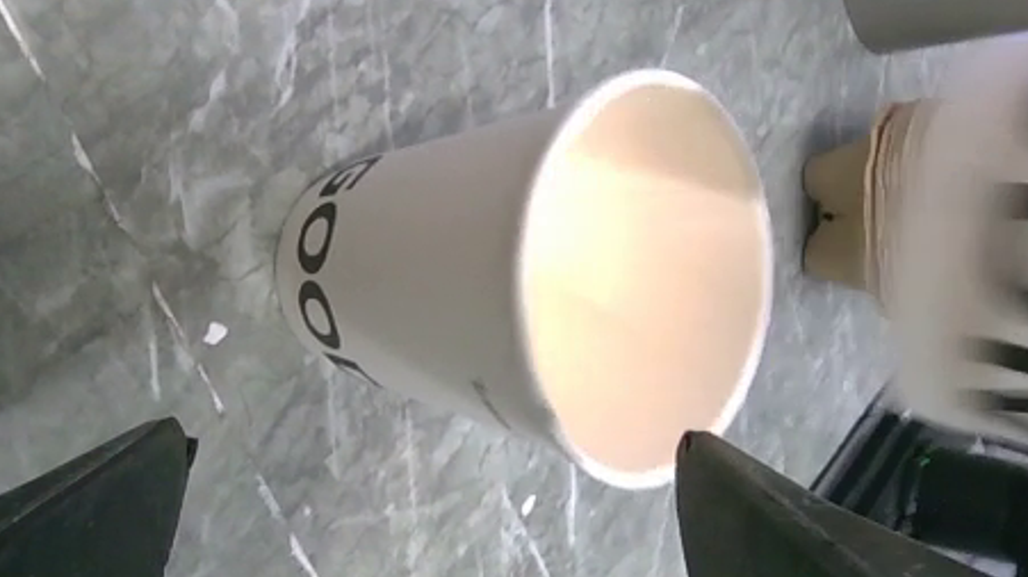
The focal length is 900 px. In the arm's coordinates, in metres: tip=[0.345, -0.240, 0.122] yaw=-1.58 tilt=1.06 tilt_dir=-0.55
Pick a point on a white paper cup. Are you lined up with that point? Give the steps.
White paper cup: pixel (472, 249)
Spot straight below the gripper: (152, 394)
Offset right in the picture ≈ 0.023 m
Offset up in the picture ≈ 0.034 m
Picture right, in the arm's axes = (cos(yaw), sin(yaw)) = (cos(-1.58), sin(-1.58)) = (-0.009, -1.000)
Picture up, in the arm's axes = (-sin(yaw), cos(yaw)) = (1.000, -0.009)
Move = offset right · picture right + offset up · picture up = 0.023 · (-0.009, -1.000) + 0.034 · (1.000, -0.009) = (0.034, -0.023) m
Goal = tip + move = (0.345, -0.240) + (0.034, -0.023) = (0.379, -0.263) m
Length of the move = √(0.034² + (-0.023)²) = 0.041 m
Lined up (within 0.02 m)? 0.041 ≥ 0.02, so no
